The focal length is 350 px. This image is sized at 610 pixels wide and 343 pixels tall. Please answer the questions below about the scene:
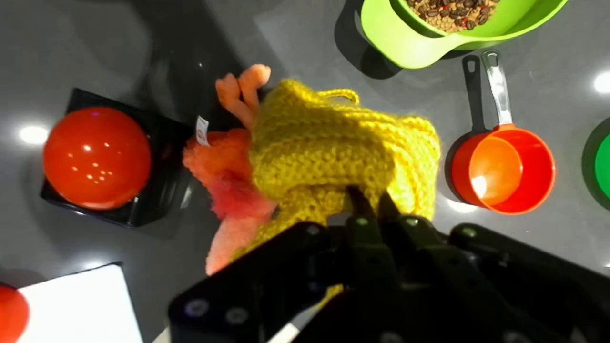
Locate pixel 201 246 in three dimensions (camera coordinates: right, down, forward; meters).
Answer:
(-0.120, 0.085, 0.402)

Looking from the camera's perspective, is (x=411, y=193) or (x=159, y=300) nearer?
(x=411, y=193)

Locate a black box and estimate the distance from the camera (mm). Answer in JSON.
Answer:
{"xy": [167, 151], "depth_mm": 340}

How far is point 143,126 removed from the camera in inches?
12.43

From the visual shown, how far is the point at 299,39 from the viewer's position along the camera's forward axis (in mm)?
395

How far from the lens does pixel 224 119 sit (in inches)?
15.55

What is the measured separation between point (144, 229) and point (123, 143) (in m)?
0.141

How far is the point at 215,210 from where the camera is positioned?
340mm

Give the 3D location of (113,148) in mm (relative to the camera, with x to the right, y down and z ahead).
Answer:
(-160, -19, 291)

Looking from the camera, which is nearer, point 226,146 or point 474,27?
point 226,146

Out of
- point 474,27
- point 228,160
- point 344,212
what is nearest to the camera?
point 344,212

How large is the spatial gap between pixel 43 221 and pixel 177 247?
0.151 m

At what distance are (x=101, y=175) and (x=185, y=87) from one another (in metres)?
0.144

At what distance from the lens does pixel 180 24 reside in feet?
1.275

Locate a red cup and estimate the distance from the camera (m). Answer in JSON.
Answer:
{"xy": [538, 166], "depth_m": 0.379}

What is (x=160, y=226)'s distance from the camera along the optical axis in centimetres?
40.0

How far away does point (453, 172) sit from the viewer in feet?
1.303

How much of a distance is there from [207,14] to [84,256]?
30.7 centimetres

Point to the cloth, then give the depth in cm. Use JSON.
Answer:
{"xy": [324, 153], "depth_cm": 17.1}

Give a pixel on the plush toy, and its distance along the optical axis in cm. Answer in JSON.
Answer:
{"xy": [231, 174], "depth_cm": 33.4}

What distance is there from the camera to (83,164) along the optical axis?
28.5 centimetres
